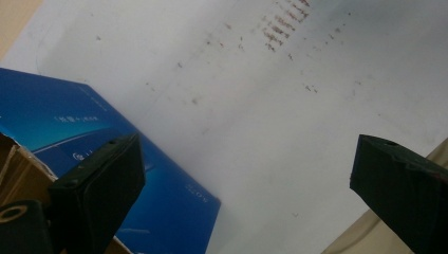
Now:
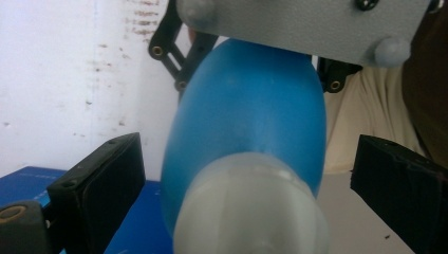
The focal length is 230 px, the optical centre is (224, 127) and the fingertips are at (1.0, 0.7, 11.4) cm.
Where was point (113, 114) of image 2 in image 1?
[193, 89]
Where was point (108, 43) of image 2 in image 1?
[233, 27]
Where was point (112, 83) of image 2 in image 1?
[213, 61]
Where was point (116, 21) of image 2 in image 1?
[254, 14]
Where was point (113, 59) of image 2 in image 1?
[228, 43]
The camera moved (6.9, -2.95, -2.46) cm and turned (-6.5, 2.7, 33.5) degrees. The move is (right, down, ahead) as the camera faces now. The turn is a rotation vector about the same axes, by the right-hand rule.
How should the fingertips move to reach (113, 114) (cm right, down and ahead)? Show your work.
Match in image 1: (193, 89)
Lens distortion: small
With the camera's turn undone = (193, 89) rotated by (6.5, -2.7, -33.5) degrees = (158, 90)
Disparity in x = 158 - 113 = 45 px
Pixels from centre = 158 - 224 = -66 px
Depth = (focal length · move right - pixels from centre · move ahead) / disparity = (230 · 6.9 - (-66) · (-2.46)) / 45 = (1587 - 162.36) / 45 = 1424.64 / 45 = 31.7 cm
Right of the camera = (x - centre x) · depth / focal length = (113 - 224) · 31.7 / 230 = -15.3 cm
Down from the camera = (y - centre y) · depth / focal length = (114 - 127) · 31.7 / 230 = -1.8 cm
Offset = (right, down, depth) - fingertips = (-15.3, -1.8, 31.7) - (1.0, 0.7, 11.4) = (-16.3, -2.5, 20.3) cm
Between the fingers? no
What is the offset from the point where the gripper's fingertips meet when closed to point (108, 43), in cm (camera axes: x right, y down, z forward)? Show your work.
Match in image 1: (233, 27)
Lens distortion: small
With the camera's turn undone = (233, 27) rotated by (6.5, -2.7, -33.5) degrees = (155, 11)
Disparity in x = 155 - 108 = 47 px
Pixels from centre = 155 - 224 = -69 px
Depth = (focal length · move right - pixels from centre · move ahead) / disparity = (230 · 6.9 - (-69) · (-2.46)) / 47 = (1587 - 169.74) / 47 = 1417.26 / 47 = 30.2 cm
Right of the camera ≈ -15.4 cm
Down from the camera ≈ -11.0 cm
Offset = (right, down, depth) - fingertips = (-15.4, -11.0, 30.2) - (1.0, 0.7, 11.4) = (-16.4, -11.7, 18.8) cm
Between the fingers? no
